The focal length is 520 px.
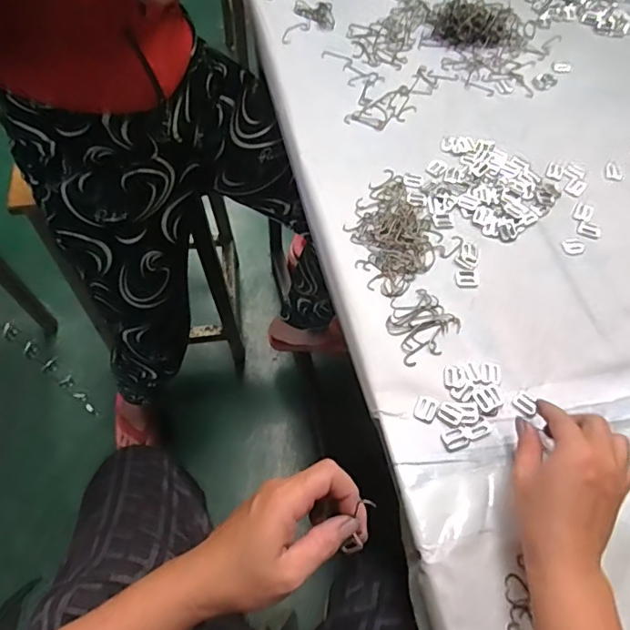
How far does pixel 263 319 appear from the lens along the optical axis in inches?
54.51

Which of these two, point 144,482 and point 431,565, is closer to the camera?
point 431,565

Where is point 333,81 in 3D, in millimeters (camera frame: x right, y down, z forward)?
(24, -297, 661)

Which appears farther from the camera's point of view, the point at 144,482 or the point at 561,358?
the point at 144,482

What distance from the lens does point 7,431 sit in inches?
48.75

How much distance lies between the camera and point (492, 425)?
459 millimetres

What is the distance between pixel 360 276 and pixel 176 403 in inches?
34.10

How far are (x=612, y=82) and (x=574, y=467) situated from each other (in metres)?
0.558

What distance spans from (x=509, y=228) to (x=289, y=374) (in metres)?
0.880

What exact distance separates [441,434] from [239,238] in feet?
3.725

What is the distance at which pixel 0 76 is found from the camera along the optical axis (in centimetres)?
58.2

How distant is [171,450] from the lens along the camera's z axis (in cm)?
126.9

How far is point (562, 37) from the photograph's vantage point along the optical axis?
2.371 feet

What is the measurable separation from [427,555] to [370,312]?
21.9cm

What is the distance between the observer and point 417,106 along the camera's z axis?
649mm

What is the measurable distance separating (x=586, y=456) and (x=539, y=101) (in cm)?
48.5

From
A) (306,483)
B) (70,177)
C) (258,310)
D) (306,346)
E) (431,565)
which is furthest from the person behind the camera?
(258,310)

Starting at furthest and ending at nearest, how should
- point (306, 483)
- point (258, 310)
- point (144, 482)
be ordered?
1. point (258, 310)
2. point (144, 482)
3. point (306, 483)

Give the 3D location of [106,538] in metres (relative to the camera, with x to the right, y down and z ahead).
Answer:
(-0.205, 0.220, 0.512)

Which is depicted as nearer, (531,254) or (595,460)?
(595,460)

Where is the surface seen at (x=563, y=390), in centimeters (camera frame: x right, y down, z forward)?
(22.7, 6.9, 47.7)

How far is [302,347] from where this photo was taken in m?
1.199

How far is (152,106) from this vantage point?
616 mm
